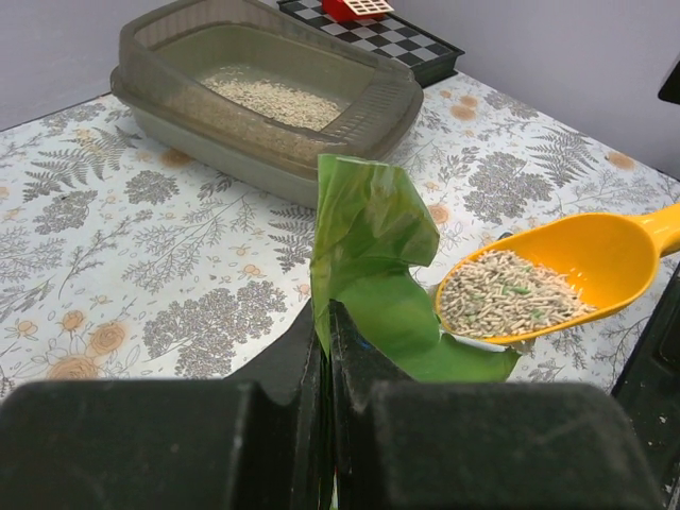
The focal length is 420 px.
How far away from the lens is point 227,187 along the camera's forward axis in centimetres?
49.4

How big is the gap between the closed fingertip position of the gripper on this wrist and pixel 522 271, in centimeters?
14.2

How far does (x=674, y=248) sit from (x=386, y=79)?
395 mm

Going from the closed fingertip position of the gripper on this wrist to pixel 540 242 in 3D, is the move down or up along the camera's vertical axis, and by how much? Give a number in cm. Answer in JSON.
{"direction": "up", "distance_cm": 2.7}

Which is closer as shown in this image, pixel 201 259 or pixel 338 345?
pixel 338 345

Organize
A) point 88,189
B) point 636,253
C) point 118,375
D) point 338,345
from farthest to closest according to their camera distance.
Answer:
point 88,189 → point 118,375 → point 636,253 → point 338,345

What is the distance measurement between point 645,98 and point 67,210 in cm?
79.1

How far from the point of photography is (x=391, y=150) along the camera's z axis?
46.3cm

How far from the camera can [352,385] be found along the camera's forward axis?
7.4 centimetres

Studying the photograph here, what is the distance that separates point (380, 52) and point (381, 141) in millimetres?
295

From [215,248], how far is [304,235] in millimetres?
96

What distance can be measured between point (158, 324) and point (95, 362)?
5.8 cm

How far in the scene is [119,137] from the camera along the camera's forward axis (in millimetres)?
535

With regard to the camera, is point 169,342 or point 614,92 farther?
point 614,92

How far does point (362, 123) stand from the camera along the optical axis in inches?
18.18

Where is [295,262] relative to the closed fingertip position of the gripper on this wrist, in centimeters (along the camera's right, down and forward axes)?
(-3.6, -1.4, 28.4)

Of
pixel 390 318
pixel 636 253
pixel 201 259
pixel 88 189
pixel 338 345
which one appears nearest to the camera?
pixel 338 345

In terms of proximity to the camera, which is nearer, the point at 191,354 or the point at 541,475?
the point at 541,475

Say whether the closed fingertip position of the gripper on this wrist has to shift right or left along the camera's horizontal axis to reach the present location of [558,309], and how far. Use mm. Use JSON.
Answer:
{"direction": "right", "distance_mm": 122}

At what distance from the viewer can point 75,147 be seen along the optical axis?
1.692 feet

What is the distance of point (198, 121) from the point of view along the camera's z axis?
44.6 cm

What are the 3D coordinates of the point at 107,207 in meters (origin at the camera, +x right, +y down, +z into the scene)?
(-0.247, -0.057, 0.457)

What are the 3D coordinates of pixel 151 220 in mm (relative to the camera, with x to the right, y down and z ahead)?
(-196, -42, 452)

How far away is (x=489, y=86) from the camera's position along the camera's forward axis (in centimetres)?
70.8

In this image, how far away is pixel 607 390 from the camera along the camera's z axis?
376mm

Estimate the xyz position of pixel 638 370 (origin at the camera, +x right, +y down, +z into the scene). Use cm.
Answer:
(29.3, 10.6, 39.3)

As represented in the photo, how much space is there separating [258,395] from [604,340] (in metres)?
0.470
